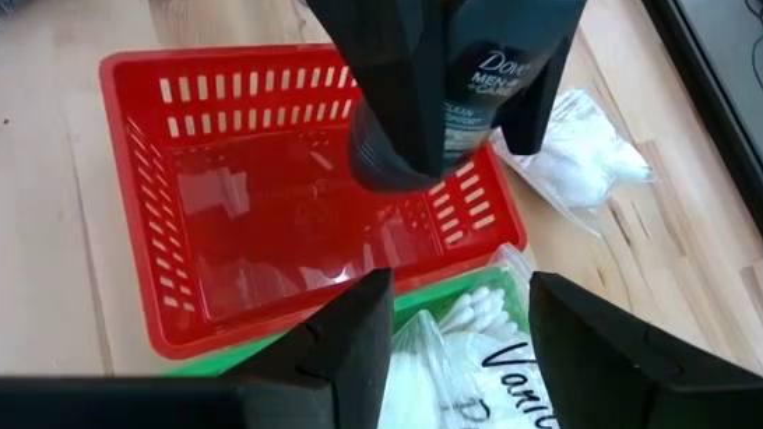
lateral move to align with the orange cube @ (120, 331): not in frame
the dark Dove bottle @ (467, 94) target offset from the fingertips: right 0.1 in / up 1.6 in / forward 1.1 in
